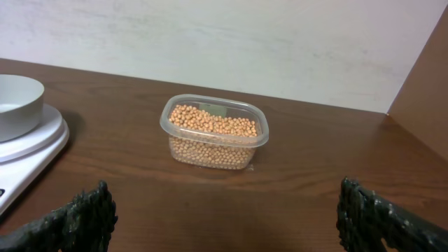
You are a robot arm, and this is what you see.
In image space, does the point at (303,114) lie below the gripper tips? no
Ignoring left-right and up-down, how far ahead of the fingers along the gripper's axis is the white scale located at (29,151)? roughly 16.3 centimetres
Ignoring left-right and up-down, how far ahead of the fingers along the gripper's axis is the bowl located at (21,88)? roughly 23.7 centimetres
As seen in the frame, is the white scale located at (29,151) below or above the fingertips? above
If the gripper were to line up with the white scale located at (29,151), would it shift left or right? left
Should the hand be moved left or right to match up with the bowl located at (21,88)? left
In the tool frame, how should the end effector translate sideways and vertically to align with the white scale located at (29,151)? left 23.7 centimetres; down 7.3 centimetres
